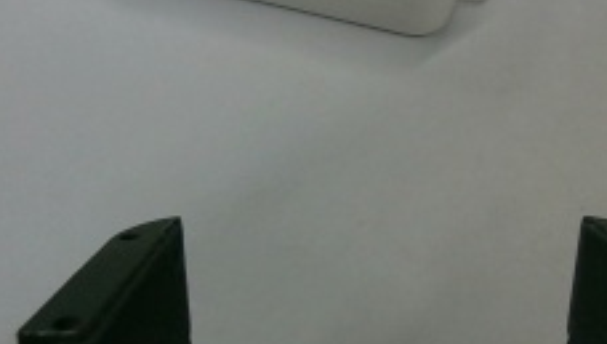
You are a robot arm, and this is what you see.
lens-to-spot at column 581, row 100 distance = 184 millimetres
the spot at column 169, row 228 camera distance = 95 millimetres
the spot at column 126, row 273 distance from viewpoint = 81 millimetres
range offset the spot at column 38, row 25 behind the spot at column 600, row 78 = 50 millimetres
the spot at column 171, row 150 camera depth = 194 millimetres
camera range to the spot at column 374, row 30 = 213 millimetres
